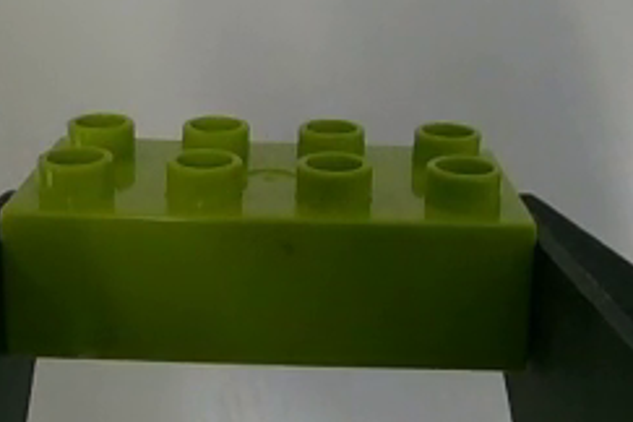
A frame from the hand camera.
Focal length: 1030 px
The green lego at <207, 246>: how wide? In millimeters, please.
29 mm
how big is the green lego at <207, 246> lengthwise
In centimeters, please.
6.3 cm
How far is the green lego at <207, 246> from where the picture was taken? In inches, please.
4.7 in
